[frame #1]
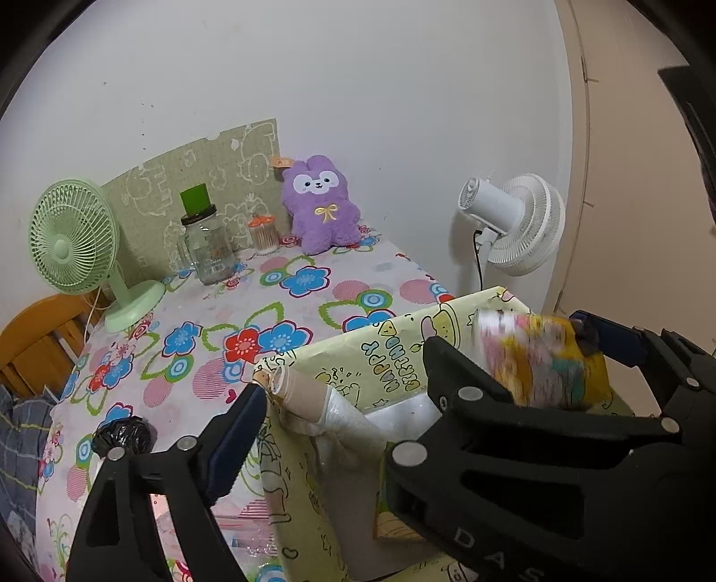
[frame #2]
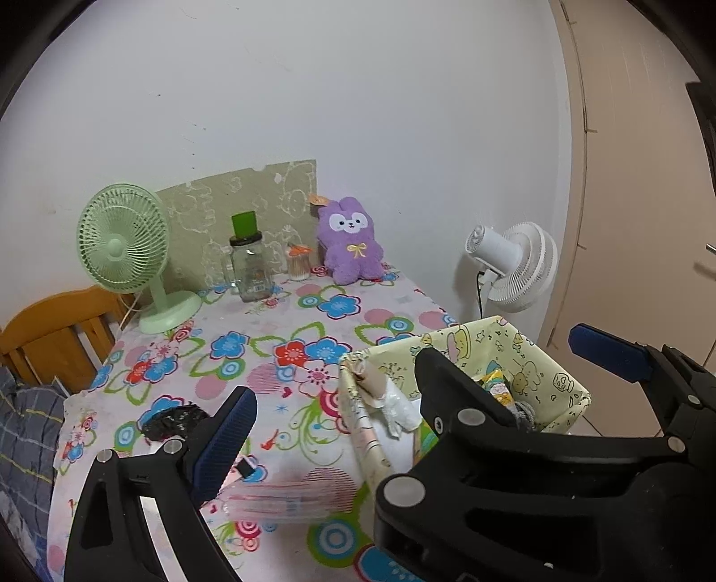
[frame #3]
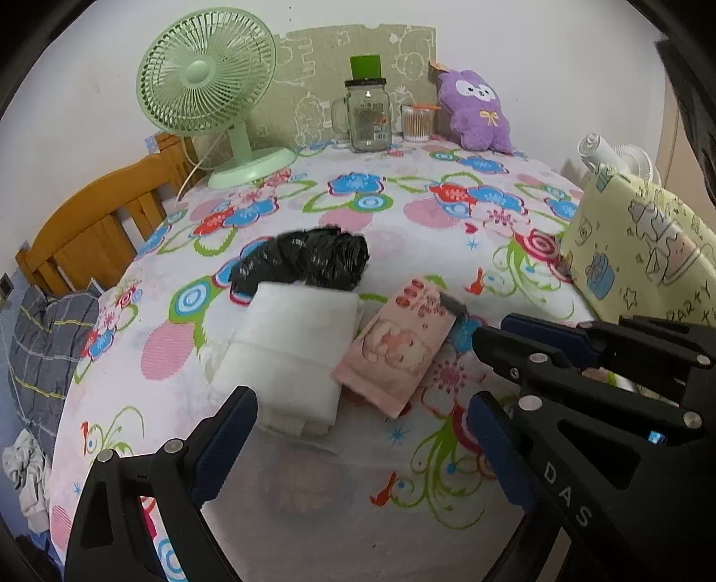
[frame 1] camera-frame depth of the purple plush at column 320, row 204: 48 centimeters
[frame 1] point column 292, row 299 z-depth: 39 centimeters
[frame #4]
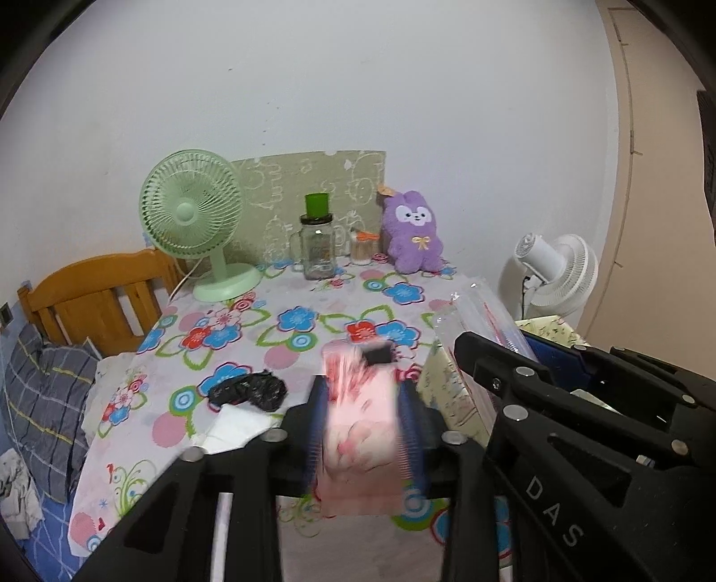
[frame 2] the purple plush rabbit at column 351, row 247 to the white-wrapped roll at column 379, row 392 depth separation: 35 centimeters
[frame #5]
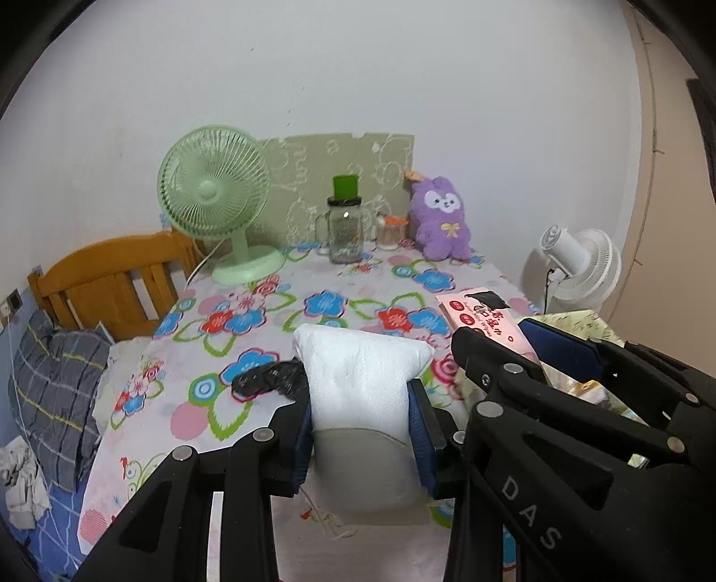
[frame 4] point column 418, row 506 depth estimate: 21 centimeters
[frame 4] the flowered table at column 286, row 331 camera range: 44 centimeters
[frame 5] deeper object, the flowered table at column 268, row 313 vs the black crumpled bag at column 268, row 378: the flowered table
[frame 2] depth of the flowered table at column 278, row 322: 48 centimeters
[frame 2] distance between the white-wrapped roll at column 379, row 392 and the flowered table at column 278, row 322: 30 centimeters
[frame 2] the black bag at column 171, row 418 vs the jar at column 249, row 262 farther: the jar
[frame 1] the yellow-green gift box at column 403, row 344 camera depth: 19 centimeters
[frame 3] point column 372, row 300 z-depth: 18 centimeters
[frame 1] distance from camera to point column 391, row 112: 52 centimeters
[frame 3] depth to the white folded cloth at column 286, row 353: 13 centimeters
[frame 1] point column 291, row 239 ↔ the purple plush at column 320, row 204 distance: 14 centimeters
